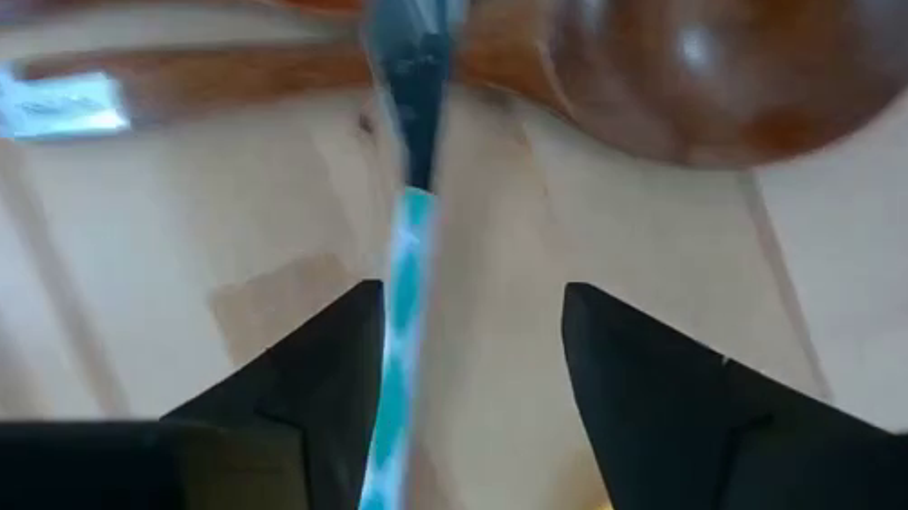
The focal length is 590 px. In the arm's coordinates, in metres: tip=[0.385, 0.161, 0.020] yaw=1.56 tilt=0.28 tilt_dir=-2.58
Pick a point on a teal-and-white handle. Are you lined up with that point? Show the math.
Teal-and-white handle: at (404, 264)
Where the gripper would land: (484, 270)
Gap right in the image ≈ -0.018 m
Gap up in the image ≈ 0.003 m
Image right, in the arm's axes = (cos(yaw), sin(yaw)) = (cos(1.56), sin(1.56)) = (0.011, 1.000)
Image up, in the arm's axes = (-sin(yaw), cos(yaw)) = (-1.000, 0.011)
Move = gap right × image right + gap up × image up = -0.018 × (0.011, 1.000) + 0.003 × (-1.000, 0.011) = (-0.003, -0.018) m
New position = tip + move = (0.385, 0.161) + (-0.003, -0.018) = (0.382, 0.143) m
Distance to move = √((-0.003)² + (-0.018)²) = 0.018 m
Lined up (within 0.02 m)? 0.018 < 0.02, so yes
